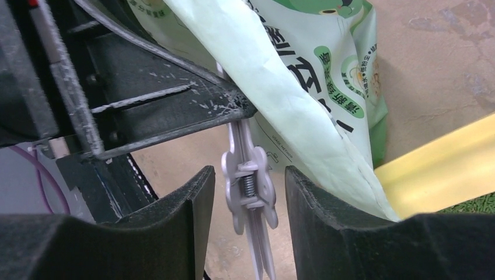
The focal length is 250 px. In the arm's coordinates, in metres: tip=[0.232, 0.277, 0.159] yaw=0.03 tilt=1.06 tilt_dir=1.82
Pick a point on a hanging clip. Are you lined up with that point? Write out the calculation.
Hanging clip: at (247, 186)
Going straight down, the gripper lands at: (249, 169)
Gap right in the picture ≈ 0.004 m
Gap up in the picture ≈ -0.009 m
Picture right, in the arm's axes = (cos(yaw), sin(yaw)) = (cos(0.03), sin(0.03)) = (1.000, 0.030)
Picture up, in the arm's axes = (-sin(yaw), cos(yaw)) = (-0.030, 1.000)
Move = gap right × picture right + gap up × picture up = 0.004 × (1.000, 0.030) + (-0.009) × (-0.030, 1.000) = (0.004, -0.009) m
Target = tip + move = (0.232, 0.277) + (0.004, -0.009) = (0.236, 0.268) m
Distance to move = √(0.004² + (-0.009)²) = 0.010 m
Lined up (within 0.02 m)? 0.010 < 0.02, so yes
